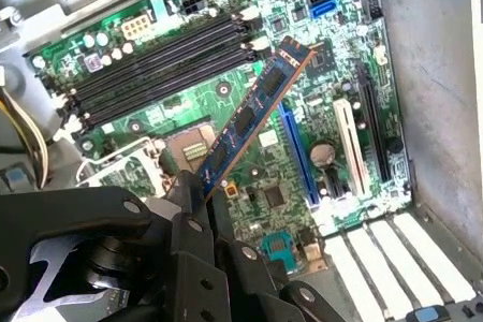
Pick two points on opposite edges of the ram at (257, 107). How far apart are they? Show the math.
Real size ≈ 5.7 cm
Edges: (203, 188), (300, 44)
Size in pixels = sqrt((300 - 203)^2 + (188 - 44)^2) = 174 px
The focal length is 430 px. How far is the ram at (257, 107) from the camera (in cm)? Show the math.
Depth = focal length * real size / size in pixels = 430 * 5.7 / 174 = 14.1 cm
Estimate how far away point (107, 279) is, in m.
0.113
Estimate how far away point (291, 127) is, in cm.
32.9
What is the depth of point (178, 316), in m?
0.078
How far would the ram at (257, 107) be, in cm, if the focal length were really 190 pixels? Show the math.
Depth = focal length * real size / size in pixels = 190 * 5.7 / 174 = 6.2 cm
